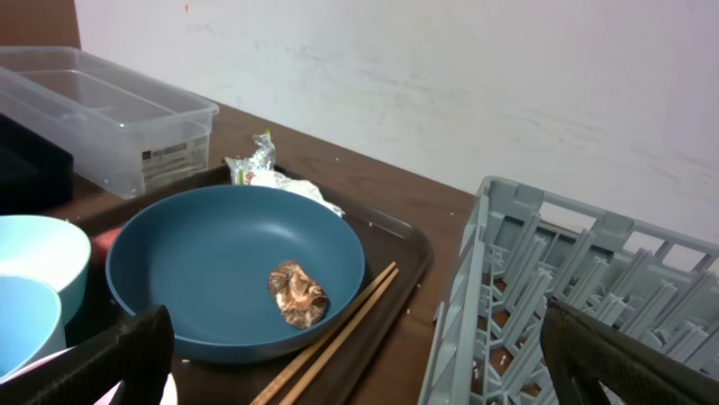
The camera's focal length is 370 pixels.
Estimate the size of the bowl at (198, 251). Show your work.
True size: about 18.9 cm
Opposite edges: (107, 274), (363, 274)
Size in the image = 363 - 107 = 256 px
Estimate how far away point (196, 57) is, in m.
0.752
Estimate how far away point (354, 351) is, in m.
0.292
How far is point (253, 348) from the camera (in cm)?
22.8
